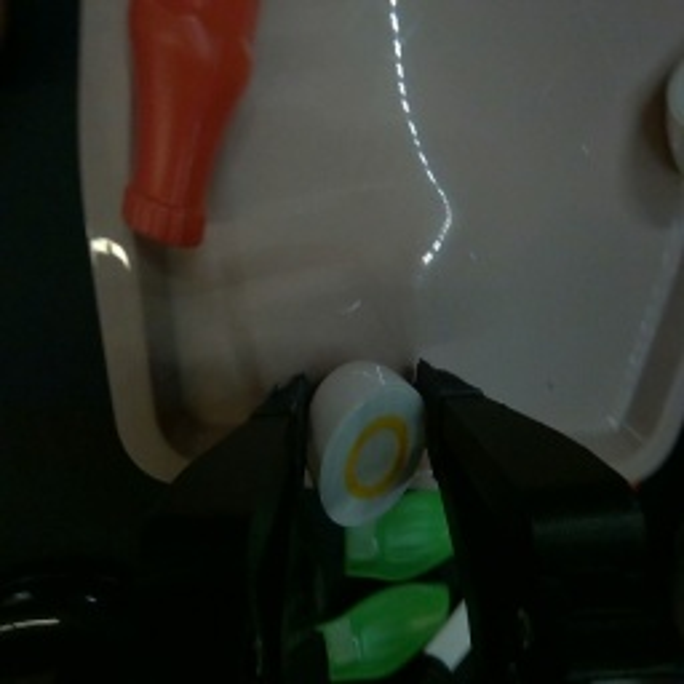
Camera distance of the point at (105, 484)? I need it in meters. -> It's 0.138 m away.
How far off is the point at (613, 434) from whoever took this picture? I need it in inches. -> Close to 7.0 in.
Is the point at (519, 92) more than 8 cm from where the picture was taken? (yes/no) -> yes
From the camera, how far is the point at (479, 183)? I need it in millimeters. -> It's about 144 mm away.
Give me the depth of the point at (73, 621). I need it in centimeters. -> 14.5 cm.
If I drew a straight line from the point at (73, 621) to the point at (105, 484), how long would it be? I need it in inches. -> Straight line: 1.6 in.
